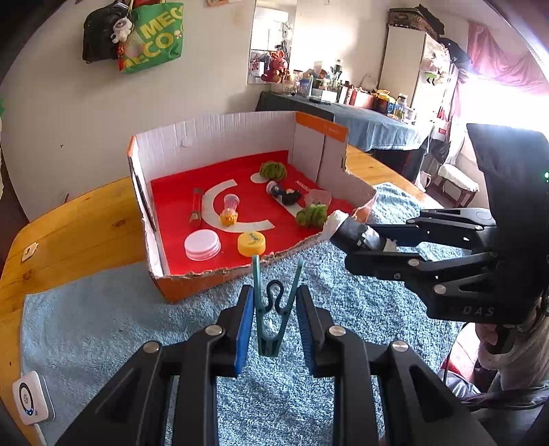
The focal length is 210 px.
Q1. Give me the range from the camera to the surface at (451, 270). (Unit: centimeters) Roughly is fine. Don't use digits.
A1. Nine centimetres

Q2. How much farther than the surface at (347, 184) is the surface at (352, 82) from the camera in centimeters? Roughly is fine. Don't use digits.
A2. Ninety-eight centimetres

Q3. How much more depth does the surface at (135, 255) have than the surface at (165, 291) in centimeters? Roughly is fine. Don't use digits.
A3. Five centimetres

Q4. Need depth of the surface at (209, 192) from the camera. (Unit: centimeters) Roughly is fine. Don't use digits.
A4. Thirty centimetres

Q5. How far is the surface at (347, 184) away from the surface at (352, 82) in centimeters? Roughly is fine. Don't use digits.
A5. One hundred sixty-two centimetres

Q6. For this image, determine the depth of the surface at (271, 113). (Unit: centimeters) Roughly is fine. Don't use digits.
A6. Thirty-one centimetres

